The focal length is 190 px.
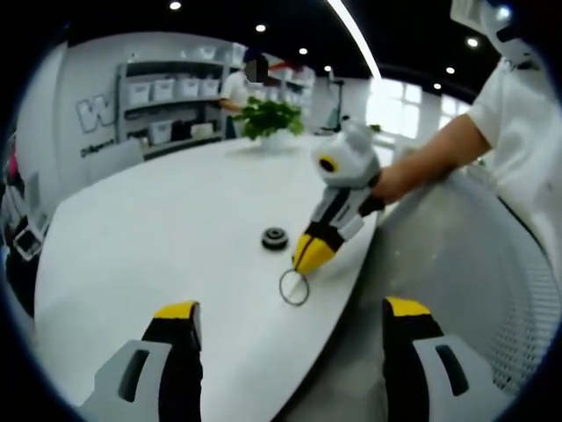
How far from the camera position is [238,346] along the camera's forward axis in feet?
0.51

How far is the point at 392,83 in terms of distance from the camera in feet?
10.99

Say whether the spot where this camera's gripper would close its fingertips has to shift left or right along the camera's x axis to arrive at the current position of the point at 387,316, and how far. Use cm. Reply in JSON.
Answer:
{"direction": "right", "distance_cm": 5.5}

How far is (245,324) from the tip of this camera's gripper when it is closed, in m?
0.10

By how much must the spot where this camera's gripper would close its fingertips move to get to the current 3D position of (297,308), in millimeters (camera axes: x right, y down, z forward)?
(9, 52, 90)

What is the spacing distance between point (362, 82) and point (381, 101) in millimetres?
758

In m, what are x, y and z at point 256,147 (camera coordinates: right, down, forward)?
(-0.183, -0.414, 1.065)

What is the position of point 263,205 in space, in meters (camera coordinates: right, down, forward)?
(-0.053, -0.025, 0.424)

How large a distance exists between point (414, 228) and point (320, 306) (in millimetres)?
209

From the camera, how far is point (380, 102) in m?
3.75

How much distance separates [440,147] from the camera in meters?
0.23

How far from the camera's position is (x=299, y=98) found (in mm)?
3681

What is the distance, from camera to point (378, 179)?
226mm

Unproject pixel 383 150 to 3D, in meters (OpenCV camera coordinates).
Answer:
(0.848, -0.576, 1.424)

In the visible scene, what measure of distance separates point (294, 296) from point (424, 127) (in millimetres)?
5174

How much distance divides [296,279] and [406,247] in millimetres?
189

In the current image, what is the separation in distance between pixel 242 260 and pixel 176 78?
2.86 m

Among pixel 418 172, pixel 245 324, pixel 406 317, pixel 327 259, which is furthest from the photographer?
pixel 418 172

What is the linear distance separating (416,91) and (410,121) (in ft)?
2.96

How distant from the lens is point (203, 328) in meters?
0.17

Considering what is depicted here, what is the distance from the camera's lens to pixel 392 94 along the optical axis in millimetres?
3489

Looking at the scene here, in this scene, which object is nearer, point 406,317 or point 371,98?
point 406,317

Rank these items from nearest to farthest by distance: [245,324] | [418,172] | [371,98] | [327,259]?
1. [245,324]
2. [327,259]
3. [418,172]
4. [371,98]

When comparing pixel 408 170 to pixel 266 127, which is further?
pixel 266 127

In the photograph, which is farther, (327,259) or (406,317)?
(327,259)

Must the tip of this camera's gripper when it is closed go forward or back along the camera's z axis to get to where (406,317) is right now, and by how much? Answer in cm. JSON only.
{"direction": "back", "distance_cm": 4.2}

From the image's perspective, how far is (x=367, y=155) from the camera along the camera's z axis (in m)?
0.20
